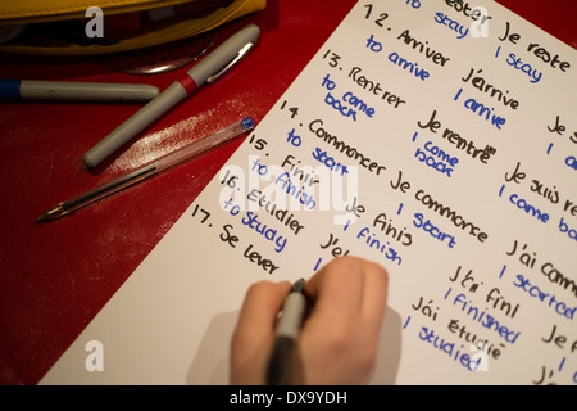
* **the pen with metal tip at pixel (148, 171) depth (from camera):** 11 inches
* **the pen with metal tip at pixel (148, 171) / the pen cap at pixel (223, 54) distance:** 3 inches
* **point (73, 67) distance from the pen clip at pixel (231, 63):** 4 inches
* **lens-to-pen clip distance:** 12 inches
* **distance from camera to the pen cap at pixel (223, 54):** 12 inches
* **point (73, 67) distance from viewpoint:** 12 inches
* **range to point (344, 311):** 9 inches
